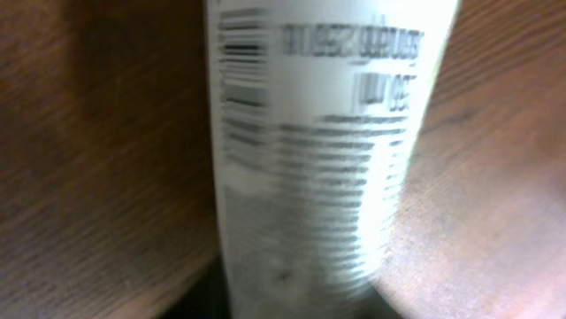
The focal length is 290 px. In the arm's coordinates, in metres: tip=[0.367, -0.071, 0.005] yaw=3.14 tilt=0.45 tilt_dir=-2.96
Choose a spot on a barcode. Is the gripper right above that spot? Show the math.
Barcode: pixel (239, 81)
Where the gripper would land: (263, 239)
Gap right in the image ≈ -0.011 m
Gap up in the image ≈ 0.059 m
Image right, in the arm's axes = (cos(yaw), sin(yaw)) = (cos(3.14), sin(3.14)) = (-1.000, 0.002)
Image up, in the arm's axes = (-sin(yaw), cos(yaw)) = (-0.002, -1.000)
Move = gap right × image right + gap up × image up = -0.011 × (-1.000, 0.002) + 0.059 × (-0.002, -1.000) = (0.011, -0.059) m
New position = tip + move = (0.367, -0.071) + (0.011, -0.059) = (0.378, -0.130) m
Distance to move = √(0.011² + (-0.059)²) = 0.060 m
Lined up (within 0.02 m)? 0.060 ≥ 0.02, so no
